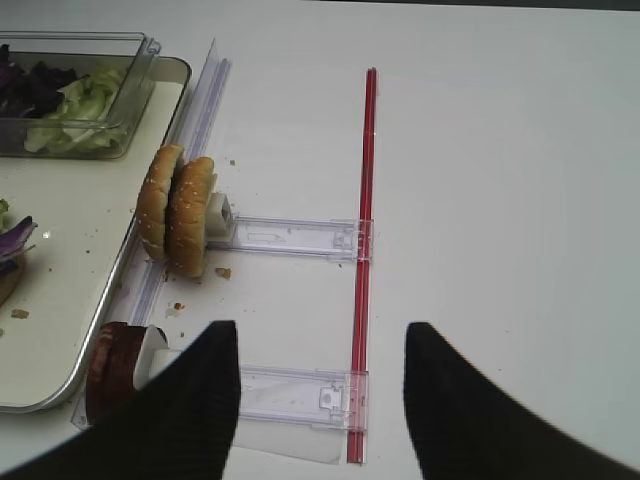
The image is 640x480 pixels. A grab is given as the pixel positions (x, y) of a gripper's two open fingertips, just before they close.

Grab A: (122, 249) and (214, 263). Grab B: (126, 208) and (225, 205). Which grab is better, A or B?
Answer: B

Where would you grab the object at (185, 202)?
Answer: [[135, 201], [226, 206]]

